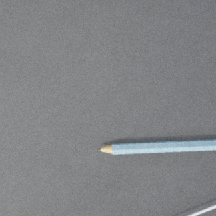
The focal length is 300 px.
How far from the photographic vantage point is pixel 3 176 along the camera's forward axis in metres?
0.281

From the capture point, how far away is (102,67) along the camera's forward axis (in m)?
0.209

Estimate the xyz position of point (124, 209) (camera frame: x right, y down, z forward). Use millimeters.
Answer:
(17, 100, 295)

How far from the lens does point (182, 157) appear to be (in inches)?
9.79

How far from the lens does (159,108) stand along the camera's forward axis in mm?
223

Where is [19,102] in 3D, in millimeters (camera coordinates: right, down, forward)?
(-64, -4, 233)

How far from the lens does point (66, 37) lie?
7.87 inches

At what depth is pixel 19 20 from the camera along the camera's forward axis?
197 mm

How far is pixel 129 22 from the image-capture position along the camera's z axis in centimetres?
19.0

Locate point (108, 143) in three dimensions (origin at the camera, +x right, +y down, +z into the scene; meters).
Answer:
(0.000, 0.029, 0.247)

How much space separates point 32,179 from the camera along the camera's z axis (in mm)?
280

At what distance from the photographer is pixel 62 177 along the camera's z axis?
27.6 cm
